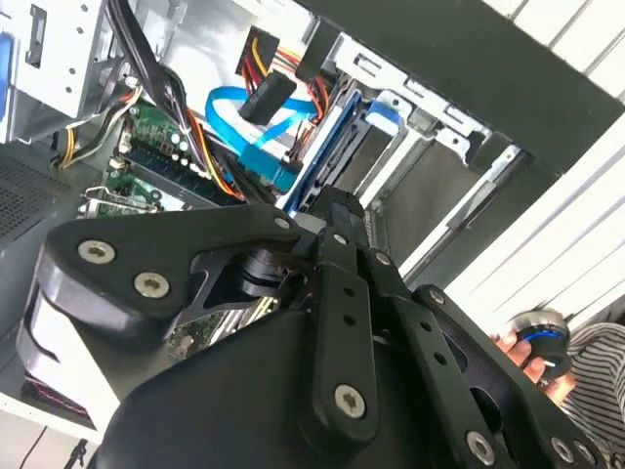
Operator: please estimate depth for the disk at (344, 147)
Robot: 20.3 centimeters
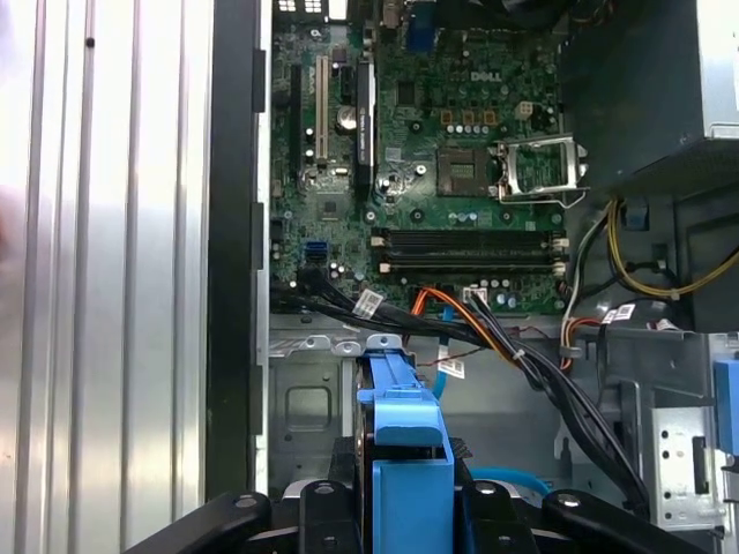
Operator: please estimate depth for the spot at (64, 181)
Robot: 37.7 centimeters
